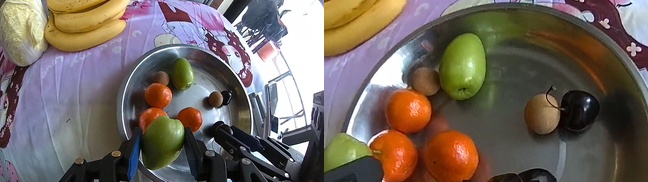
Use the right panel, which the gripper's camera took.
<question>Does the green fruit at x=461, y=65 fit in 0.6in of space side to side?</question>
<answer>nope</answer>
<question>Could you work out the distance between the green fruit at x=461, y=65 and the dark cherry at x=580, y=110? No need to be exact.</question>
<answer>3in</answer>
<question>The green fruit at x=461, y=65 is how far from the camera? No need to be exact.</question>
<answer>7in</answer>
